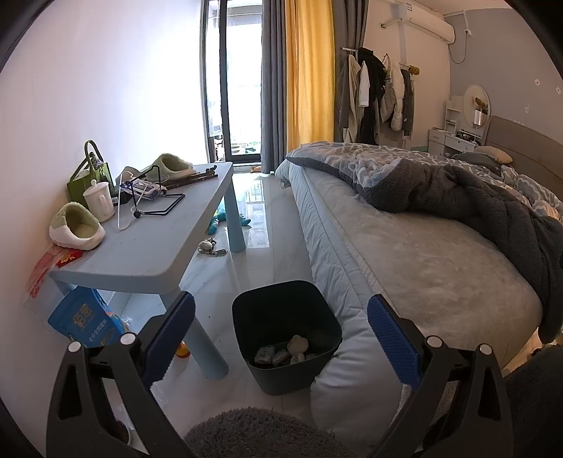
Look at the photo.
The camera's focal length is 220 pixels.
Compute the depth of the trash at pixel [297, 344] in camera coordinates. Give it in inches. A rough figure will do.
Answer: 25
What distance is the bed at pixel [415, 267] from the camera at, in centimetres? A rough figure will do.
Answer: 33
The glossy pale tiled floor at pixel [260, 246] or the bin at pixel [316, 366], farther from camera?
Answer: glossy pale tiled floor
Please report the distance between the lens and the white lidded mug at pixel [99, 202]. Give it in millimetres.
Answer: 448
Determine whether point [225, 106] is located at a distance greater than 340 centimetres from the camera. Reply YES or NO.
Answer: NO.
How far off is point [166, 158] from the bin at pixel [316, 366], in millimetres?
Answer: 800
